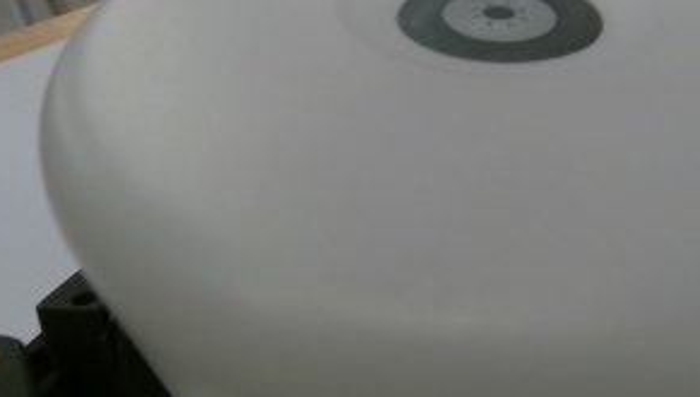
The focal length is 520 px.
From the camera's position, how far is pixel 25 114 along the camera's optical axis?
0.908 ft

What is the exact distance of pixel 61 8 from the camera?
1488mm

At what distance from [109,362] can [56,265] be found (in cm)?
16.6

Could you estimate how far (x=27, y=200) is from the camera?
23.0 centimetres

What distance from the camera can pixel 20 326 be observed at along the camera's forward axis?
18.6 cm

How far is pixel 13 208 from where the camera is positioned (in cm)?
22.9

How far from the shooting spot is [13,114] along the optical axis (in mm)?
278

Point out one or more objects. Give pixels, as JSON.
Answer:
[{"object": "cylinder", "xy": [496, 220]}]

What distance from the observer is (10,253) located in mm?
211

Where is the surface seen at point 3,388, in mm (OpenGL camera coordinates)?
(-32, -18, -52)

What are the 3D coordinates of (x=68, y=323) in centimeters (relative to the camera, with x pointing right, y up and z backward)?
(-2.9, -1.3, -5.7)

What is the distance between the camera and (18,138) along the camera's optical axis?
0.263 metres
